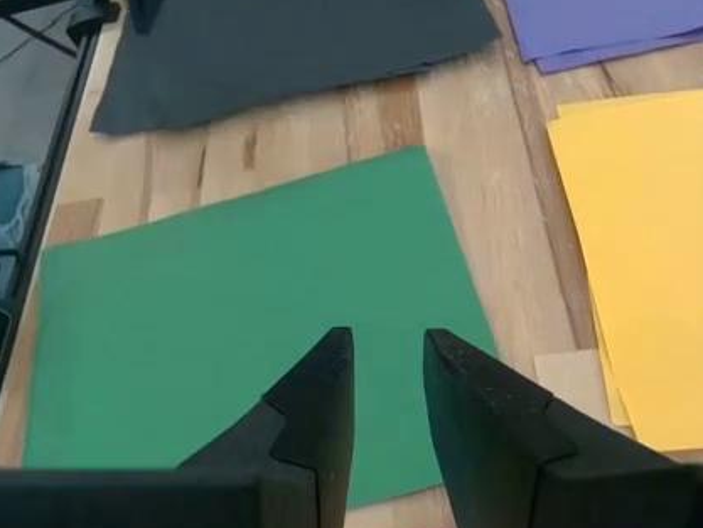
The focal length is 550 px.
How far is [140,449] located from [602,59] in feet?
1.403

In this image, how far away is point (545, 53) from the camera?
430 millimetres

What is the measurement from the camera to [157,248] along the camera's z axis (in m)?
0.417

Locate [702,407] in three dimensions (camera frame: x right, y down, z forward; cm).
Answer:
(18.4, 7.5, 28.8)

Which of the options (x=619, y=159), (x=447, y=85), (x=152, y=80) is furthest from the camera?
(x=152, y=80)

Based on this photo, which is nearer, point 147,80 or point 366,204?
point 366,204

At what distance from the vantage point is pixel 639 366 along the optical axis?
0.999 ft

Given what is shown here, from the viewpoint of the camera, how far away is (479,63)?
1.447 feet

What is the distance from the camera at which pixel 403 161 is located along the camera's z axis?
407mm

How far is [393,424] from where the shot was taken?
0.317 metres

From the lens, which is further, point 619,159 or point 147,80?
point 147,80

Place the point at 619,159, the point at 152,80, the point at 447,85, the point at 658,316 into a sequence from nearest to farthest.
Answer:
1. the point at 658,316
2. the point at 619,159
3. the point at 447,85
4. the point at 152,80

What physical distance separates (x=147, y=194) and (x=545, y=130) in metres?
0.313

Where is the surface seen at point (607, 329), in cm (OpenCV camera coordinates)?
(14.8, 3.8, 31.8)

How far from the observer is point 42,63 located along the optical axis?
5.911 ft

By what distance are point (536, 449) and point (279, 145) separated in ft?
1.328

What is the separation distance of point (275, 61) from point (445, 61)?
152mm

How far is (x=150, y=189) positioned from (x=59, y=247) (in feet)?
0.281

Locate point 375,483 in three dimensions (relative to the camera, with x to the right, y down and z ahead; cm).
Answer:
(1.3, 12.1, 30.4)

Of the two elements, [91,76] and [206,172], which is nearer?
[206,172]

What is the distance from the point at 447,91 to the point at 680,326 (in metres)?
0.237

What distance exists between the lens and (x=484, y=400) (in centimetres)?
7.6

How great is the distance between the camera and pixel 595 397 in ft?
0.998
